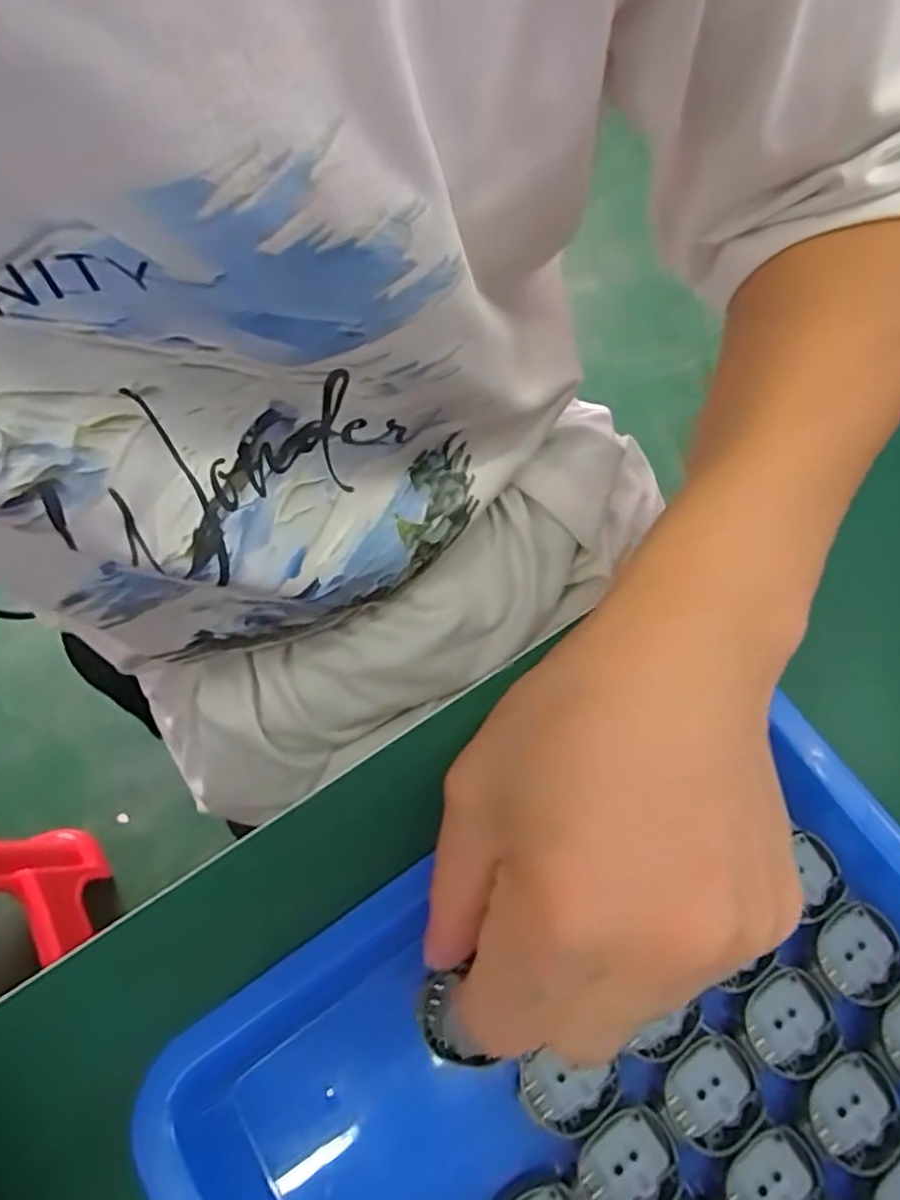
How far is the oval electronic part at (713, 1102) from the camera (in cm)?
18.9
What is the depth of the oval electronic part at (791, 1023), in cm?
19.6
